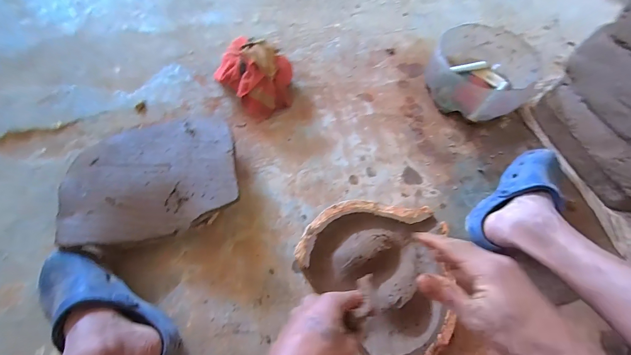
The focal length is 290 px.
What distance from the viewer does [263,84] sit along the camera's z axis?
0.69 m

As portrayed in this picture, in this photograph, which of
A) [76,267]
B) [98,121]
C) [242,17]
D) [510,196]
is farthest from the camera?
[242,17]

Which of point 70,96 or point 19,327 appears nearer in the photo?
point 19,327

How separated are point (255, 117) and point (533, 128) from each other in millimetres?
685

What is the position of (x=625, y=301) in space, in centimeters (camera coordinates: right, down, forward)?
(39.2, 15.7, 37.2)

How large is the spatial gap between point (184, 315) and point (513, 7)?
4.205 ft

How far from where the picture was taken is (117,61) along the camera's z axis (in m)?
0.77

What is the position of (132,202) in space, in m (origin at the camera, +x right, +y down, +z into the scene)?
(-0.331, 0.044, 0.532)

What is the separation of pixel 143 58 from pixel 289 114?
429 millimetres

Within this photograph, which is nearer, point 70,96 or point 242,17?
point 70,96

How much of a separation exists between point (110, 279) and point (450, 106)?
0.76m

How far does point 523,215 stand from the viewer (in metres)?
0.50

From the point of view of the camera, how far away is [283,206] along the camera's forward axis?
0.61 m

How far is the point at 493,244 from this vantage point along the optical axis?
532mm

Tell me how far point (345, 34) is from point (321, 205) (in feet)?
1.81

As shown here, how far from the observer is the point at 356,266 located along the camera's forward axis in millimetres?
497

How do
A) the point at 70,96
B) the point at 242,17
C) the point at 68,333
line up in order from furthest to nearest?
the point at 242,17 > the point at 70,96 > the point at 68,333

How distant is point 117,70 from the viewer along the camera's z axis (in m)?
0.76

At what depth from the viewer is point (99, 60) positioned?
769 mm

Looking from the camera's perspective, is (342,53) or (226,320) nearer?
(226,320)

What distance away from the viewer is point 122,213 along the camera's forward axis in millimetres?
522

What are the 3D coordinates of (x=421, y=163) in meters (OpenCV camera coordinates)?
(0.244, -0.032, 0.674)

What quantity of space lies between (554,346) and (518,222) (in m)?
0.31
